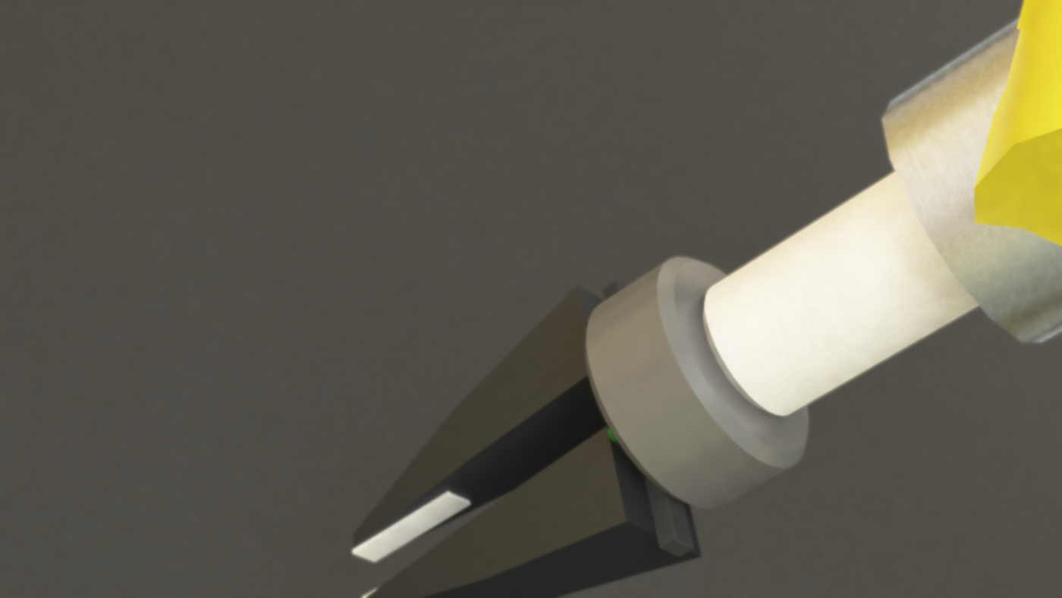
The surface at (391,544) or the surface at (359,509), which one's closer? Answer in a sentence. Of the surface at (359,509) and the surface at (391,544), the lower depth value goes to the surface at (391,544).
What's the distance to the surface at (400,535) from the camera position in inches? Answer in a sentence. From the look of it, the surface at (400,535) is 22.6 inches from the camera.
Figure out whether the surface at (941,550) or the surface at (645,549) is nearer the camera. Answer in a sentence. Of the surface at (645,549) and the surface at (941,550), the lower depth value goes to the surface at (645,549).
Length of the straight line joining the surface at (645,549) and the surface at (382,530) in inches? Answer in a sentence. distance from the surface at (645,549) to the surface at (382,530) is roughly 4.0 inches
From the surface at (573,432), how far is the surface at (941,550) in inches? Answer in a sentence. The segment joining the surface at (573,432) and the surface at (941,550) has a length of 9.3 inches.
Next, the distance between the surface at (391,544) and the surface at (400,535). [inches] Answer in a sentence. A string stretched from the surface at (391,544) to the surface at (400,535) would measure 0.2 inches.
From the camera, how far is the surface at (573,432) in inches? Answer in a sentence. The depth of the surface at (573,432) is 21.4 inches.
